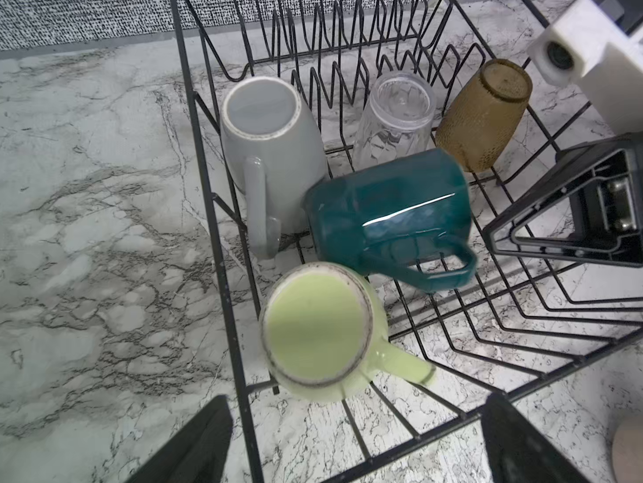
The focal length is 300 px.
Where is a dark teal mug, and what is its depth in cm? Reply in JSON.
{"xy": [390, 215], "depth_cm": 18.4}
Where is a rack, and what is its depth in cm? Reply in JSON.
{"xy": [543, 330], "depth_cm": 28.6}
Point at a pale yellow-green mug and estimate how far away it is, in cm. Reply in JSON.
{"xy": [328, 349], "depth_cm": 13.1}
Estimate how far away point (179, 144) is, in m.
0.327
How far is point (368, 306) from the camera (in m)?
0.138
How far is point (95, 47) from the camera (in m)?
0.367
